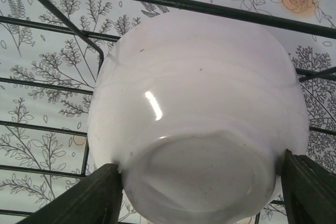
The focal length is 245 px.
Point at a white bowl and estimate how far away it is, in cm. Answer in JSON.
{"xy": [197, 116], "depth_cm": 8.2}
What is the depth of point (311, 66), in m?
0.190
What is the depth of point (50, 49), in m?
0.175
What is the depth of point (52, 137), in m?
0.173
